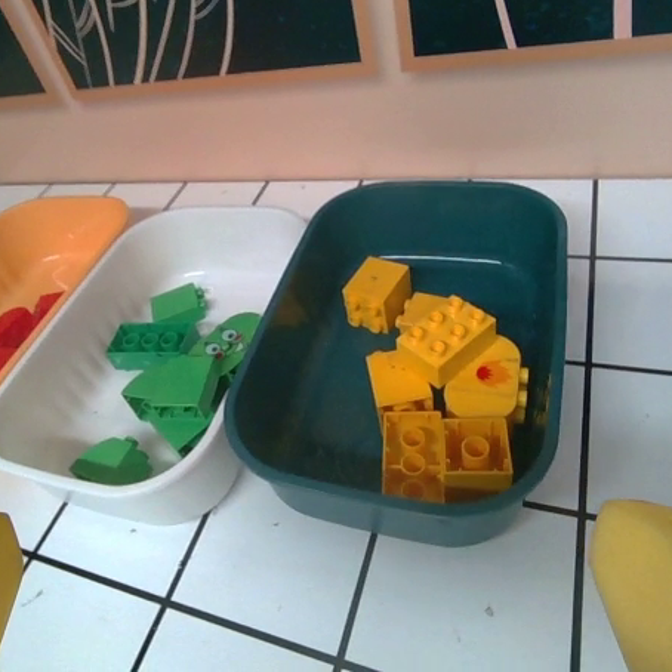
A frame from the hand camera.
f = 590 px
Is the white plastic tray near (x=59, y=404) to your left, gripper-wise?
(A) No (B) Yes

(B)

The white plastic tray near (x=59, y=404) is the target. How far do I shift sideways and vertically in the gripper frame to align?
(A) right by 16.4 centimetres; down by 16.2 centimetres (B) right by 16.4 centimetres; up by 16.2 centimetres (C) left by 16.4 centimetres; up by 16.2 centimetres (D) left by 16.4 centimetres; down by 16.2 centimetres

(D)

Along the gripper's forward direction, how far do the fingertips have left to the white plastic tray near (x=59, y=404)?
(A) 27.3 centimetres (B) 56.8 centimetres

(A)

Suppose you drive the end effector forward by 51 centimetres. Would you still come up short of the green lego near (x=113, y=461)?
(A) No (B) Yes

(A)

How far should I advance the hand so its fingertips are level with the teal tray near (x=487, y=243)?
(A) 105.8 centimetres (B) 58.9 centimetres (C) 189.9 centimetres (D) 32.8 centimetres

(D)

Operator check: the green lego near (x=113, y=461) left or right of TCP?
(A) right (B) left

(B)

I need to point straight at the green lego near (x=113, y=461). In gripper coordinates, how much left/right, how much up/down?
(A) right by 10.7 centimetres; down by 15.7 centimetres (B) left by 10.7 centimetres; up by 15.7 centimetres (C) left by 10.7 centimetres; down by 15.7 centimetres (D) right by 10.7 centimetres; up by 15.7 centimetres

(C)

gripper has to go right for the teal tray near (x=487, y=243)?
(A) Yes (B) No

(A)

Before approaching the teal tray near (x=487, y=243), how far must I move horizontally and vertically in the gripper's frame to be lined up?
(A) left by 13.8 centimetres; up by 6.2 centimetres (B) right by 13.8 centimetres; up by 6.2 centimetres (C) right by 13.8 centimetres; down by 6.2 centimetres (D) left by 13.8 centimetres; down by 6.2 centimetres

(C)

